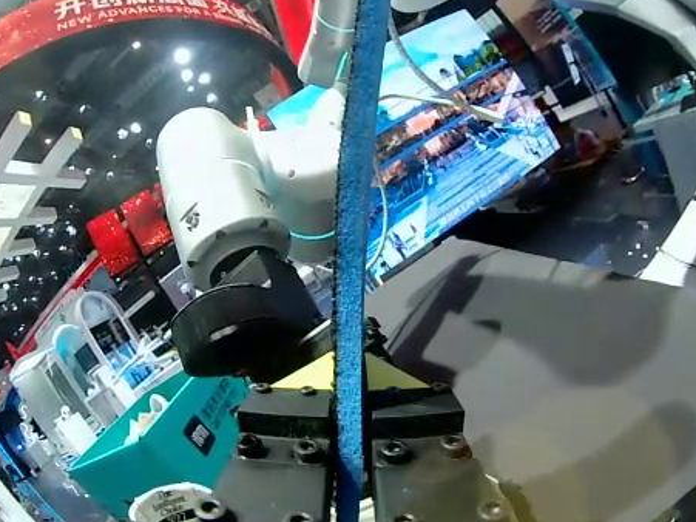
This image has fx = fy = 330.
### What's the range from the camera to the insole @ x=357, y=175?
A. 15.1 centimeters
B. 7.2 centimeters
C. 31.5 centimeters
B

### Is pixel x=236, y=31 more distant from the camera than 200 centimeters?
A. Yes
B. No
A

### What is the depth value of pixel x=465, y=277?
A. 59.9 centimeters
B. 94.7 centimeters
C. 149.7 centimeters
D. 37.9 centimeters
A

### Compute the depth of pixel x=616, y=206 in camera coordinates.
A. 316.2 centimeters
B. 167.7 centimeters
B

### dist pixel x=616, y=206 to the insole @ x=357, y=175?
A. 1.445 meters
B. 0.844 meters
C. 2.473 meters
C

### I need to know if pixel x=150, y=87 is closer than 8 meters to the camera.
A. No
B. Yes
B

